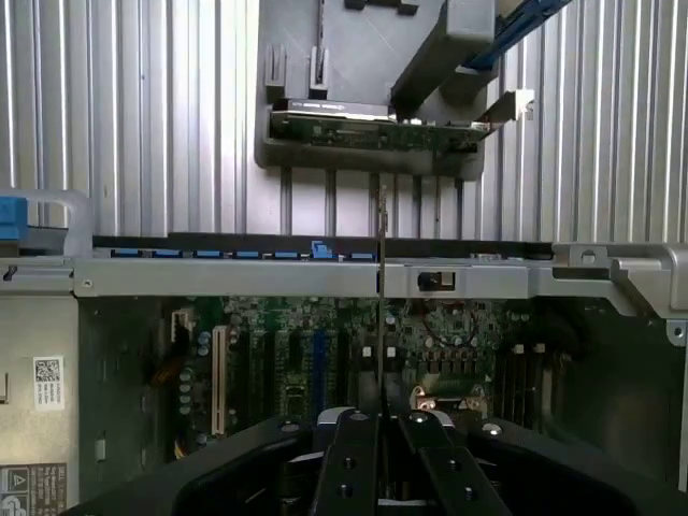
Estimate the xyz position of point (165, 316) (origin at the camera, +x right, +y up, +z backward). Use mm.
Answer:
(-142, -43, -337)

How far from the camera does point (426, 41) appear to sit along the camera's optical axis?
0.28 m

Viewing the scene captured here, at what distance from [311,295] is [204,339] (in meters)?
0.17

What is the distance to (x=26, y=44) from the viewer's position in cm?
33.9

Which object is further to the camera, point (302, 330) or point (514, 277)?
point (302, 330)

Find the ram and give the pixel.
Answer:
[381, 280]

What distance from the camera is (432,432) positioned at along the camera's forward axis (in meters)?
0.10

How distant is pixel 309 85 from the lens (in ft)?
1.19

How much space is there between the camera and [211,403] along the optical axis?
35.2 centimetres

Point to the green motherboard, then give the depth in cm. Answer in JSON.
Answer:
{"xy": [312, 355], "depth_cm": 36.2}

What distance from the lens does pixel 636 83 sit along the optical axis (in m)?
0.42

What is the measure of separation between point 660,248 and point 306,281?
8.14 inches

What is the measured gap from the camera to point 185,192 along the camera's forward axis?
1.176 feet

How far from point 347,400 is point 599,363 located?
0.20 m

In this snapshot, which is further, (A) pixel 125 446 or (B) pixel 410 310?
(B) pixel 410 310

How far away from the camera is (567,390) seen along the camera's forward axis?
0.36m

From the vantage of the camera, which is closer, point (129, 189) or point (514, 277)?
point (514, 277)

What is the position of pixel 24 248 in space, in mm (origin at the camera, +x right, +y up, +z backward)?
(-154, 7, -202)

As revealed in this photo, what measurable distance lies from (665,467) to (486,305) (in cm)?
16.5
